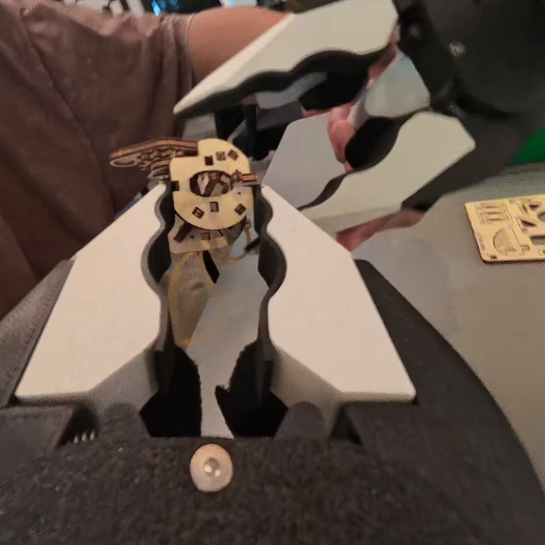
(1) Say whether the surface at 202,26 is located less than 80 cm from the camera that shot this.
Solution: Yes.
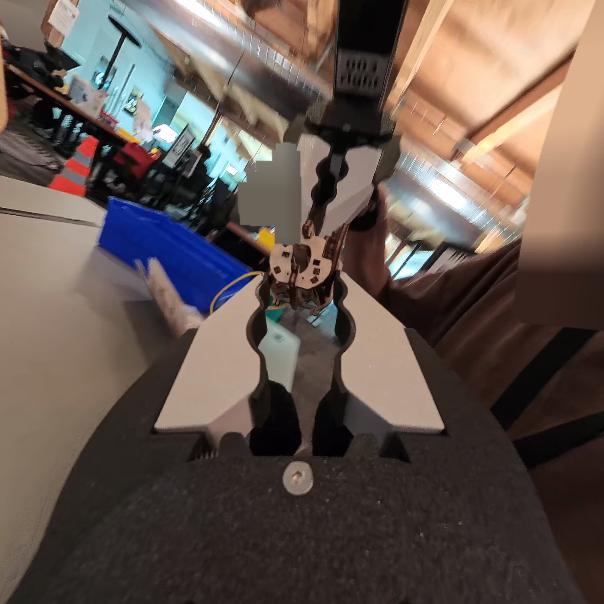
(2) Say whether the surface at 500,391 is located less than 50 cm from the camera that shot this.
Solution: Yes.
